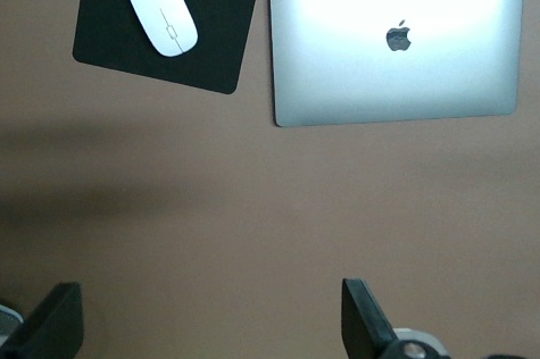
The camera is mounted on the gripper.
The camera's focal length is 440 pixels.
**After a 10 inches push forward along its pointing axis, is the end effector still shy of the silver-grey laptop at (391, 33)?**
yes

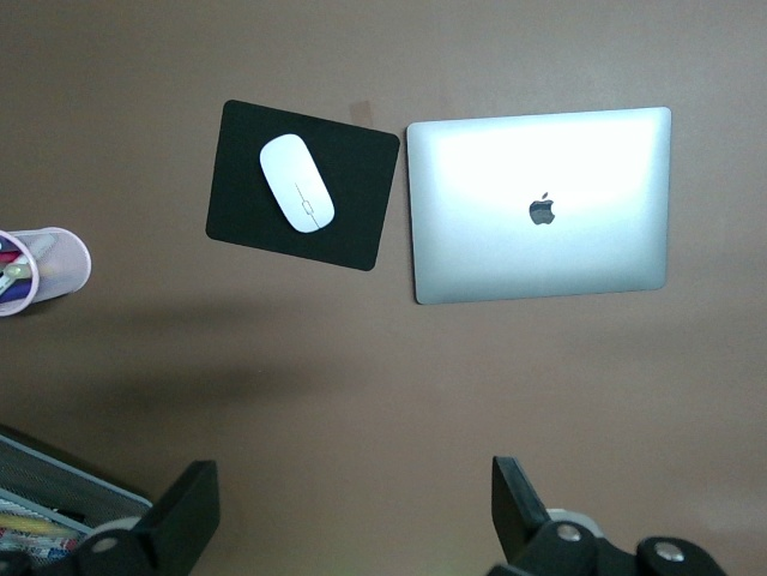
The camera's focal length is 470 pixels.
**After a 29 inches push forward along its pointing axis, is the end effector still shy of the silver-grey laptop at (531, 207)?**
no

